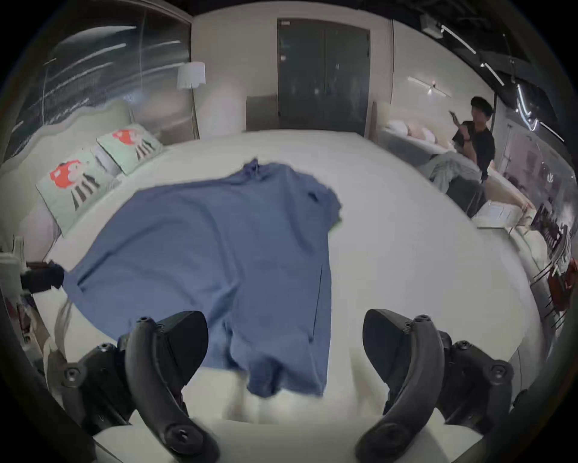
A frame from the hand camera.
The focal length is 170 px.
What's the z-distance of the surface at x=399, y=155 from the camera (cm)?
178.2 centimetres.
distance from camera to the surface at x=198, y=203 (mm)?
341 millimetres.
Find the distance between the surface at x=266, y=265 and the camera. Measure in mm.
221 millimetres.
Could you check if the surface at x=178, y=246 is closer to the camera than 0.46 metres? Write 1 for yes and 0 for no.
1
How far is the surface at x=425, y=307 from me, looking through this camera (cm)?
16.2 centimetres.
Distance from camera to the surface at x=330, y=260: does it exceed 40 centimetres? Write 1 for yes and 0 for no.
0
